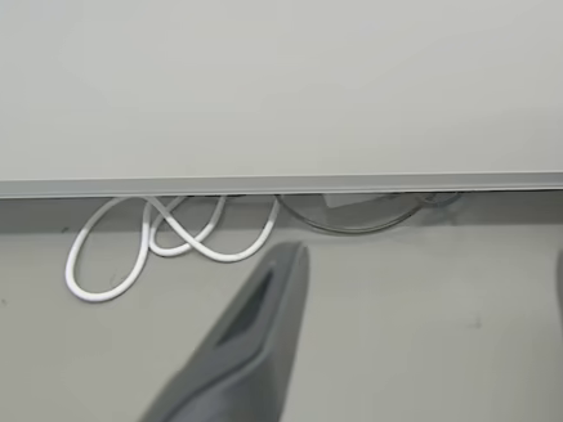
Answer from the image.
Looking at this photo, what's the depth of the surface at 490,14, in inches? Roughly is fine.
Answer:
19 in
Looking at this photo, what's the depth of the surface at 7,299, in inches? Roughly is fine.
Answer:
26 in
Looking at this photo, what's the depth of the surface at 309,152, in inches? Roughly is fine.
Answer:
23 in
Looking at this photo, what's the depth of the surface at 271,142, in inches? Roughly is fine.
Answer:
23 in
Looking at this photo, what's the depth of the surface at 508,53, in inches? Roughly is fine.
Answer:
19 in
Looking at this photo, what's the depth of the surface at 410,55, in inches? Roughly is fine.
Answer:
20 in
